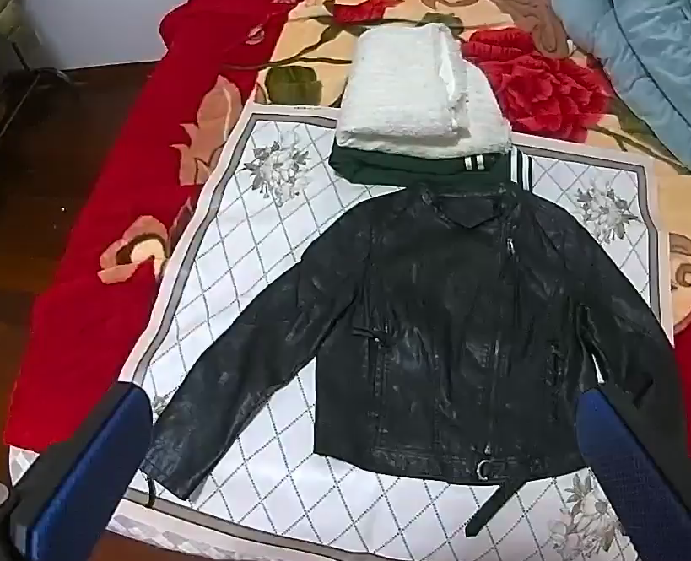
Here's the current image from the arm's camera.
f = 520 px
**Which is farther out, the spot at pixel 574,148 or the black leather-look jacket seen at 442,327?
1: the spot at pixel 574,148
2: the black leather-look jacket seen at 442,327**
1

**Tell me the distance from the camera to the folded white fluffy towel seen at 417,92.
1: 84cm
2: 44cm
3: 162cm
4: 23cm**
1

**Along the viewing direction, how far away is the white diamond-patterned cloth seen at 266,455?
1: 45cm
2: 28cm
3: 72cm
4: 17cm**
3

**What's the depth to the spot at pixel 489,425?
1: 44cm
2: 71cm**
2

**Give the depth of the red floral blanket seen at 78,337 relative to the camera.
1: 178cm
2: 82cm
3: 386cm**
2

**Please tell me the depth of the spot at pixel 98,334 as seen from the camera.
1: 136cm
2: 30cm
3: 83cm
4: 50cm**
3

